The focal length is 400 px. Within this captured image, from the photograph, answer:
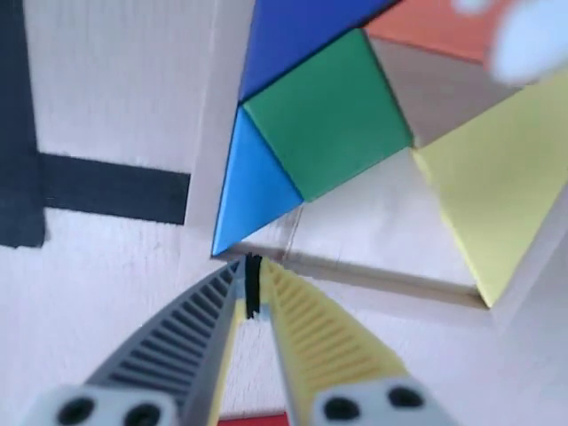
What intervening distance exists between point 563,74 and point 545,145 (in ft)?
0.07

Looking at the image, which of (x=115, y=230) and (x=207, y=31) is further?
(x=115, y=230)

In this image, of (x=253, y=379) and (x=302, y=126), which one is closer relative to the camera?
(x=302, y=126)

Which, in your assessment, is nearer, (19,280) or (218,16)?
(218,16)

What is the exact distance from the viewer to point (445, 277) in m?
0.14

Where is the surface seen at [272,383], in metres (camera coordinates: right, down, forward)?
(-0.001, 0.073, 0.169)

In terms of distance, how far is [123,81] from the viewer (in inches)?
4.42

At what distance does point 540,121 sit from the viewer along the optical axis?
11.4cm

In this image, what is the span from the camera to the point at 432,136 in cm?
11.4

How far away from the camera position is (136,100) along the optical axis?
0.12m

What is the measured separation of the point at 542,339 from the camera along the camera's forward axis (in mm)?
163

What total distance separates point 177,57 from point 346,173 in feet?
0.19

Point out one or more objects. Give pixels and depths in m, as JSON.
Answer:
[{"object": "light blue triangle", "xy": [258, 182], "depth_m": 0.121}, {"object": "green square", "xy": [328, 124], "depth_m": 0.112}]

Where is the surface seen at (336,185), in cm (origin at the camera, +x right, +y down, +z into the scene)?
(1.9, -0.7, 12.1)

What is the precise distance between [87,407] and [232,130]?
7.5 cm

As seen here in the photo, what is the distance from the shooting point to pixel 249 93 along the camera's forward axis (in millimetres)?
108

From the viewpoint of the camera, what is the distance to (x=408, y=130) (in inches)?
4.47
